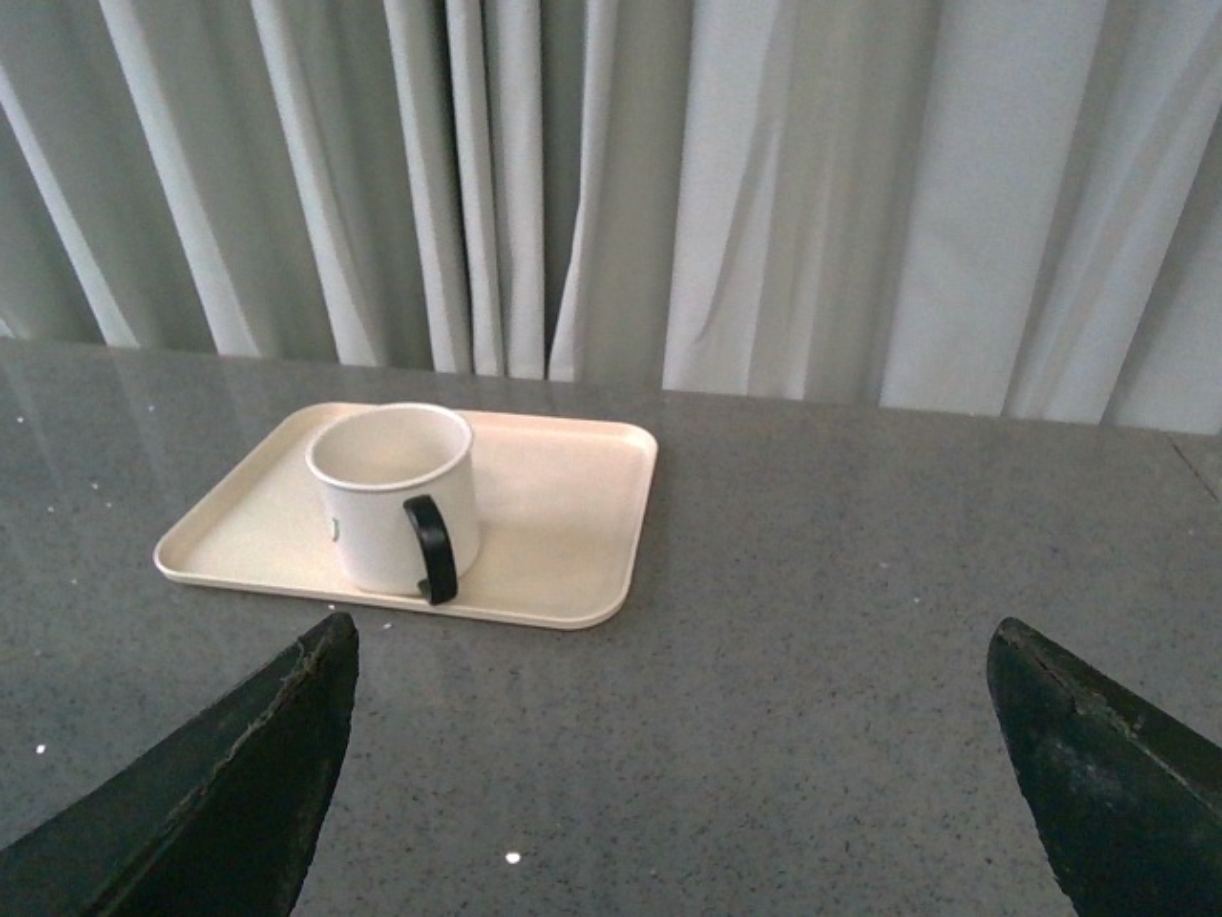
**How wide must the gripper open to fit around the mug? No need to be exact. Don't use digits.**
Three inches

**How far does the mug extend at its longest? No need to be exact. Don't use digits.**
Five inches

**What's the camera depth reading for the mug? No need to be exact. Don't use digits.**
Twenty inches

